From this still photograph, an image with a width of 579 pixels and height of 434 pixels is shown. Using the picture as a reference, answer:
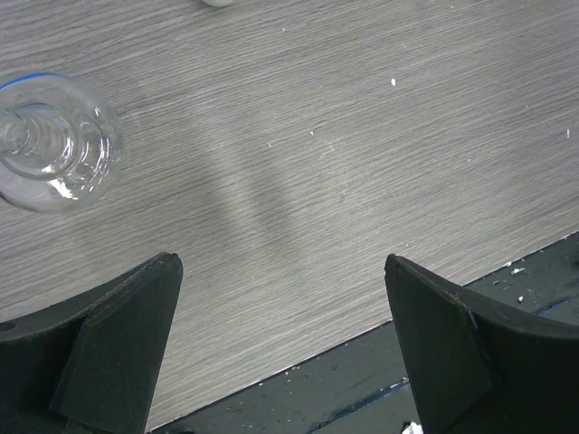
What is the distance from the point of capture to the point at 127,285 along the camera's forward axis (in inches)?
4.14

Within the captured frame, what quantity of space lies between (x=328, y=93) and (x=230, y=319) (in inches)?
7.51

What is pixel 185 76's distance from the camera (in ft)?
0.816

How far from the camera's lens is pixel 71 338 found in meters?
0.074

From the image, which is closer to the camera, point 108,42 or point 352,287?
point 108,42

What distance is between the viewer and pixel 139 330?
10.8cm

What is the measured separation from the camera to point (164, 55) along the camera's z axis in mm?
244

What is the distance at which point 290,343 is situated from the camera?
288 millimetres

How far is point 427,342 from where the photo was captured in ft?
0.350

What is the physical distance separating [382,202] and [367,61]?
113 mm

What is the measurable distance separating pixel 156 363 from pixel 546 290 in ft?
1.220

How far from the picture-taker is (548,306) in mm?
347

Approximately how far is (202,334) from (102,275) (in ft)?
0.277

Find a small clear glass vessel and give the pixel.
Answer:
[49,146]

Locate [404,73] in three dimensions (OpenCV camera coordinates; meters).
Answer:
(0.093, -0.118, 0.286)

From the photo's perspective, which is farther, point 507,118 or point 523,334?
point 507,118

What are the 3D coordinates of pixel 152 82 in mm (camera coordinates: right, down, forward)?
(-96, -94, 245)

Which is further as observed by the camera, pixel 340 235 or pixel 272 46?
pixel 340 235
